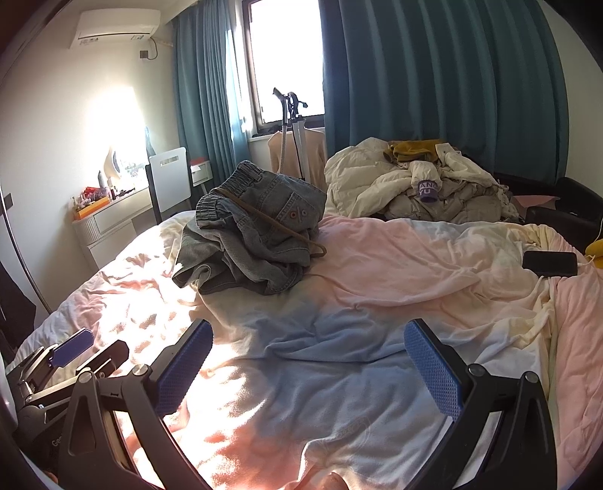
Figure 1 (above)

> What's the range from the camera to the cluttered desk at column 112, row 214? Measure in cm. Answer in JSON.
{"answer_cm": 97.9}
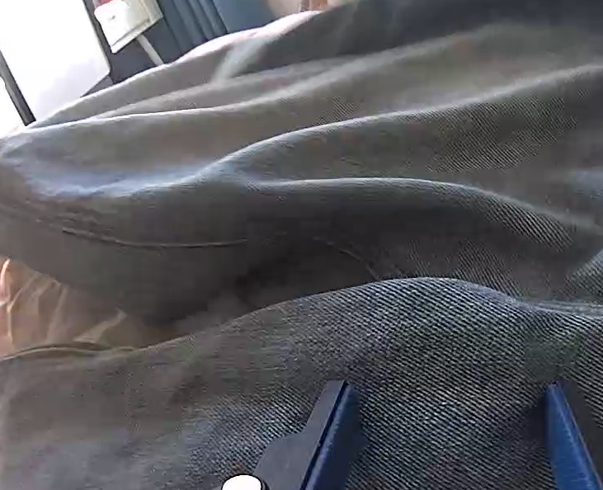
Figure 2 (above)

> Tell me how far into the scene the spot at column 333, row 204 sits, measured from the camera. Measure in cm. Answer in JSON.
{"answer_cm": 15.8}
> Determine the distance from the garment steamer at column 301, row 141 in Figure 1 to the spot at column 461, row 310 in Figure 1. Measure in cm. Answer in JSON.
{"answer_cm": 118.8}
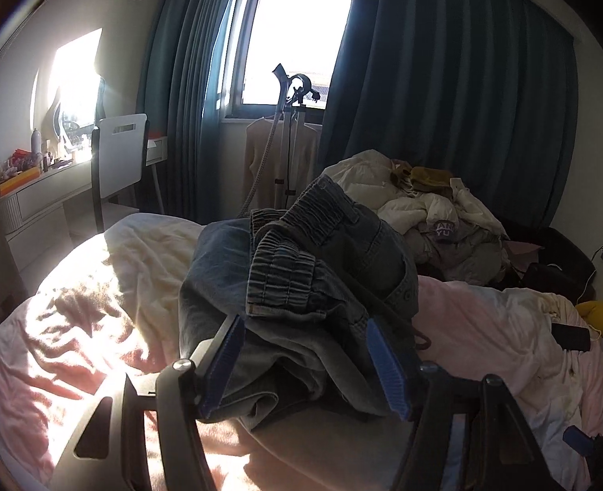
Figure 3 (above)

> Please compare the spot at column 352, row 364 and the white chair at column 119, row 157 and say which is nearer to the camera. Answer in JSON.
{"answer": "spot at column 352, row 364"}
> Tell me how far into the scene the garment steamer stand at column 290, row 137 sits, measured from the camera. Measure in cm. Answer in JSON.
{"answer_cm": 105.0}
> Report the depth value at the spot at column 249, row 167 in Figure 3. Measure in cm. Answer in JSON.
{"answer_cm": 130.5}
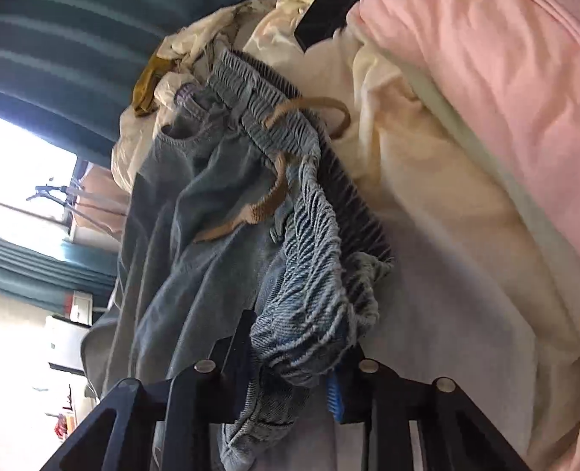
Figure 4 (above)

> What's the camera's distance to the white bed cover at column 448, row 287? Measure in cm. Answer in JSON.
{"answer_cm": 10.6}
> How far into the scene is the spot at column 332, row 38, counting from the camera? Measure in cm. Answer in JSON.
{"answer_cm": 21.7}
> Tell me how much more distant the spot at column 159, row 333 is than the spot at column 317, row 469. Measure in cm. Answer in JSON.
{"answer_cm": 11.4}
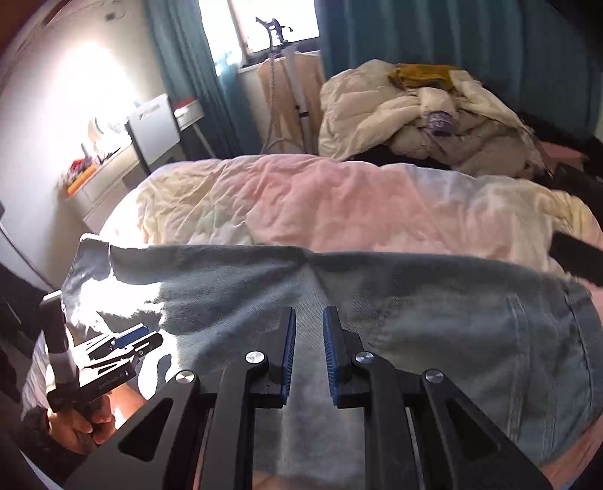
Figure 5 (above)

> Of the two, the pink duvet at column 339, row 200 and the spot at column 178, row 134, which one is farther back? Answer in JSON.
{"answer": "spot at column 178, row 134"}
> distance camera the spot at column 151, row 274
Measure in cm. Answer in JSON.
{"answer_cm": 34.4}
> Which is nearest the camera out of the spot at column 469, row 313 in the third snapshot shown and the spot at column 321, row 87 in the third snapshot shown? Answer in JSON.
{"answer": "spot at column 469, row 313 in the third snapshot shown"}
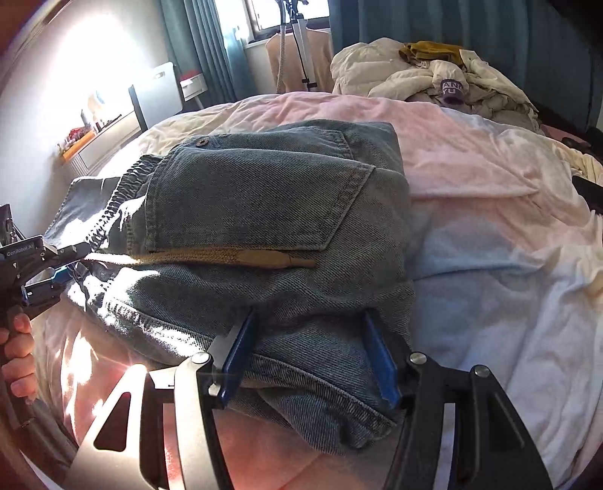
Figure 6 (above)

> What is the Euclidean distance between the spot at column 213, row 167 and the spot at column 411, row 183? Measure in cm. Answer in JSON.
{"answer_cm": 17.8}
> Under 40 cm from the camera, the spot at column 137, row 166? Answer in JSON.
{"answer": true}
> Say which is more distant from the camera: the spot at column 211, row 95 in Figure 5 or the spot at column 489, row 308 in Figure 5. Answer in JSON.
{"answer": "spot at column 211, row 95 in Figure 5"}
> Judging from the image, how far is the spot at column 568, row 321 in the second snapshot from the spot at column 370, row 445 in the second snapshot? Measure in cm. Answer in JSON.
{"answer_cm": 5.8}
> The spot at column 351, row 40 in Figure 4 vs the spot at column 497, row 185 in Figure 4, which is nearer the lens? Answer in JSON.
{"answer": "spot at column 497, row 185 in Figure 4"}
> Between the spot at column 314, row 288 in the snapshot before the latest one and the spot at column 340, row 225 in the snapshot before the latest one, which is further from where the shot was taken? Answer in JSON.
{"answer": "spot at column 340, row 225 in the snapshot before the latest one"}
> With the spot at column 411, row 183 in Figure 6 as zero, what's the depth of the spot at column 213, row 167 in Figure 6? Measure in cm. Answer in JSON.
{"answer_cm": -6.2}
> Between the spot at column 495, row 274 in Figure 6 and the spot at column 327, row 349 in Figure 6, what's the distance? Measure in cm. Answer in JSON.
{"answer_cm": 15.3}
